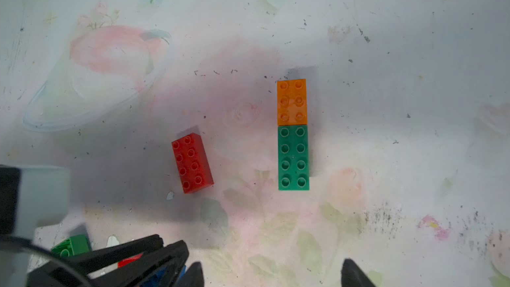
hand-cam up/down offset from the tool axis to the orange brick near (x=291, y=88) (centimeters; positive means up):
+2.8
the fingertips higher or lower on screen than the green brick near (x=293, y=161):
lower
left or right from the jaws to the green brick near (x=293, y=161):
right
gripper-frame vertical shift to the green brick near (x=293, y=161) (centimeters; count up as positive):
-3.3
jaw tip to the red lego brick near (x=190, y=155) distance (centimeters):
20.7
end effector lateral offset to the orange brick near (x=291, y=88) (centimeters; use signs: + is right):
+2.5
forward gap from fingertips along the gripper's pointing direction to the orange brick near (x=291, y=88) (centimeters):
18.3
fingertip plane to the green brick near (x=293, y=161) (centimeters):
13.8
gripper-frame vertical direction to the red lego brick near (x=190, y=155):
down
